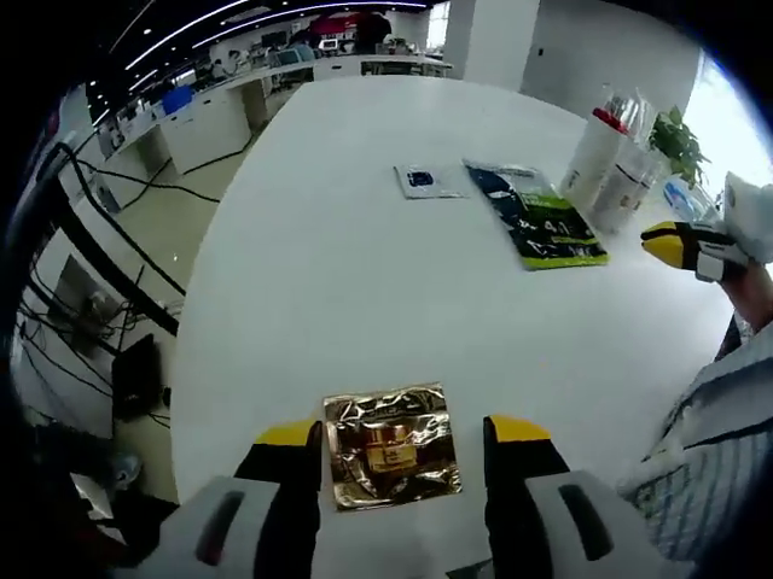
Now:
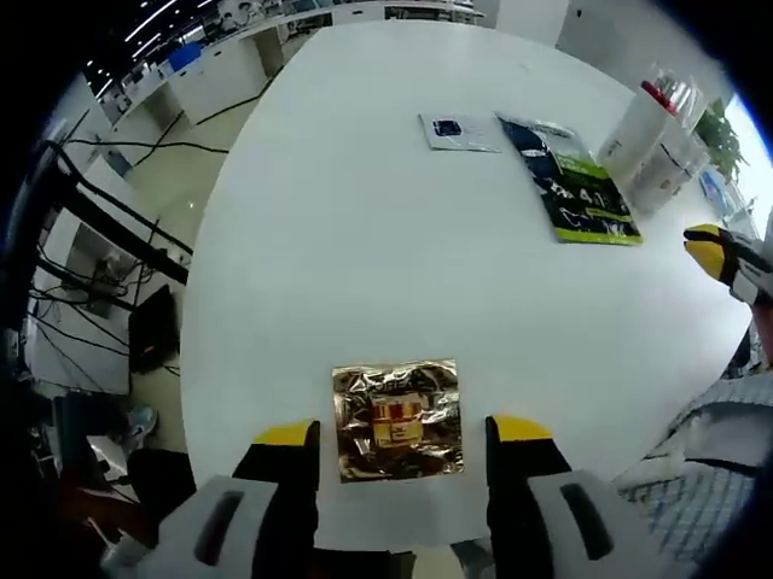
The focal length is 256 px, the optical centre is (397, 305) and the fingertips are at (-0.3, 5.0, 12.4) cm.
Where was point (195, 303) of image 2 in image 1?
[188, 340]
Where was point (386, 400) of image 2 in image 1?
[378, 425]
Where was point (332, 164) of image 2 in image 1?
[318, 213]
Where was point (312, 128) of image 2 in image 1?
[298, 180]
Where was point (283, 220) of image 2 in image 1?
[273, 263]
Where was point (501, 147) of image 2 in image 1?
[470, 192]
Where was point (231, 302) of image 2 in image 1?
[223, 339]
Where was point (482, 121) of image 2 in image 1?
[451, 170]
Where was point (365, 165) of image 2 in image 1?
[347, 214]
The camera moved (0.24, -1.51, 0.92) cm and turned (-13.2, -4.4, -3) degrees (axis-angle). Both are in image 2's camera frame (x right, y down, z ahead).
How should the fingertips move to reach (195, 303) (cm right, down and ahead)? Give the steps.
In image 1: (188, 340)
Lens distortion: too large to triangulate
Depth by eye ≈ 13.3 cm
Right of the camera ≈ -13.7 cm
Down from the camera ≈ -0.1 cm
Offset = (right, down, depth) − fingertips = (-13.7, -0.1, 13.3) − (-0.3, 5.0, 12.4) = (-13.4, -5.1, 0.9) cm
Would closing now pinch that exact spot? no
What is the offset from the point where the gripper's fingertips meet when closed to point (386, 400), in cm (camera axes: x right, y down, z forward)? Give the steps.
In image 1: (378, 425)
Lens distortion: too large to triangulate
Depth by eye ≈ 11.9 cm
Right of the camera ≈ -0.5 cm
Down from the camera ≈ 4.7 cm
Offset = (right, down, depth) − fingertips = (-0.5, 4.7, 11.9) − (-0.3, 5.0, 12.4) = (-0.2, -0.3, -0.5) cm
Would closing now pinch that exact spot? yes
